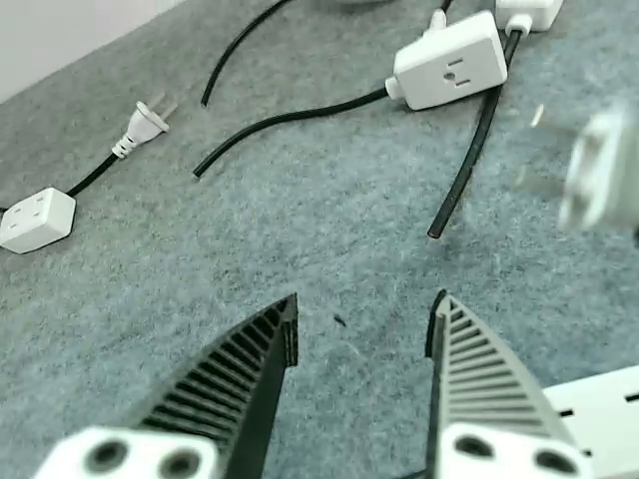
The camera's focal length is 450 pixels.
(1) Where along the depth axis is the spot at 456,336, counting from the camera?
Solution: About 10.6 centimetres.
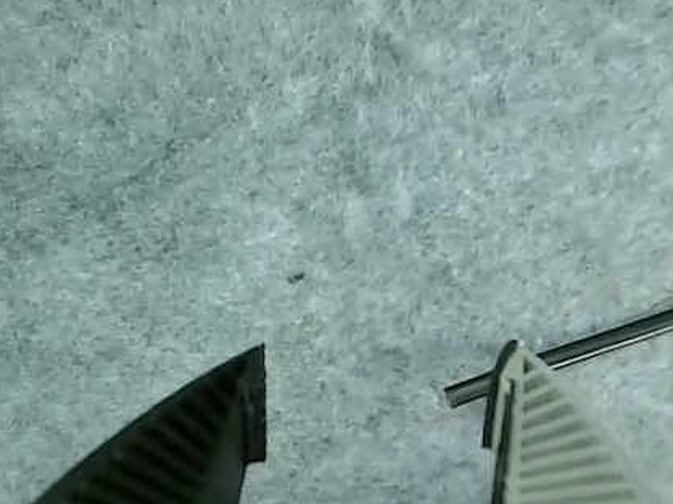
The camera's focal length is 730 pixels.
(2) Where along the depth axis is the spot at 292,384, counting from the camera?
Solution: About 19.7 centimetres.
